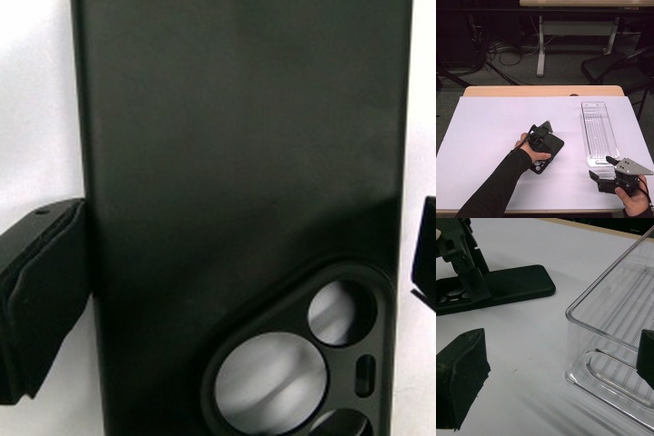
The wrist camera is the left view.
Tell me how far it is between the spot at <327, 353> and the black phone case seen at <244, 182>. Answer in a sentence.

The distance of the spot at <327, 353> from the black phone case seen at <244, 182> is about 4.5 cm.

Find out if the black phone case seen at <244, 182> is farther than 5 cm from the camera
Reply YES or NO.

YES

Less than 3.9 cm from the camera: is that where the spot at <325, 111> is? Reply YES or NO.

NO

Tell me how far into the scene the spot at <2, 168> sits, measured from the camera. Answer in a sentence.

The spot at <2, 168> appears at a camera distance of 9.4 cm.

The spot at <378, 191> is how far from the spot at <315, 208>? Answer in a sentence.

A string stretched from the spot at <315, 208> to the spot at <378, 191> would measure 1.5 cm.

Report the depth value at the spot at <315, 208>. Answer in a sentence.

The picture puts the spot at <315, 208> at a depth of 8.7 cm.

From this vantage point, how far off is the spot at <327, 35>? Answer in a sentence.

The spot at <327, 35> appears at a camera distance of 8.1 cm.

